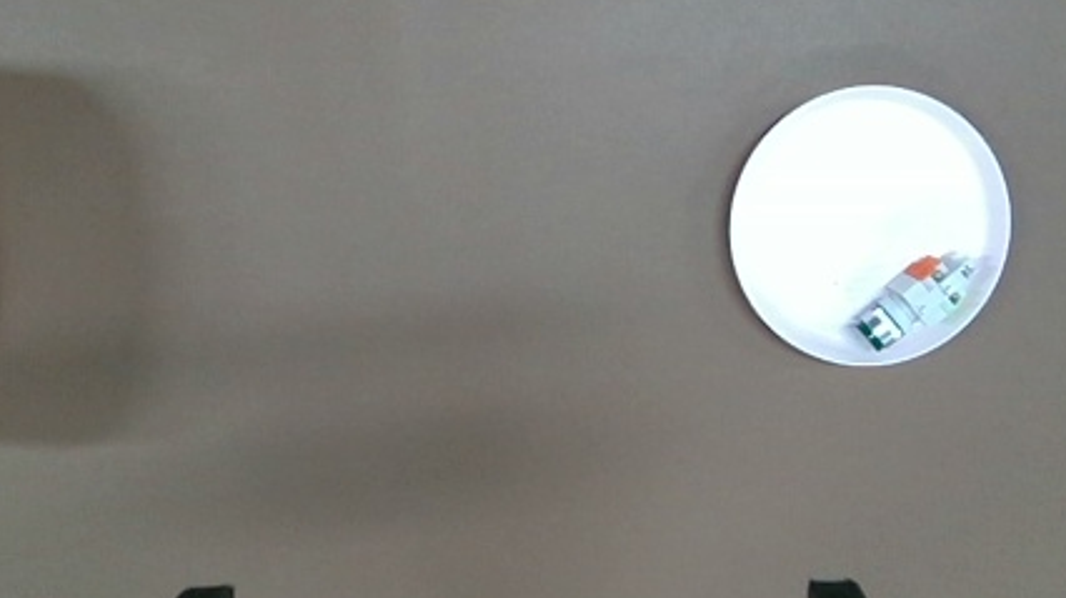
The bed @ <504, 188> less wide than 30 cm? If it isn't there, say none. none
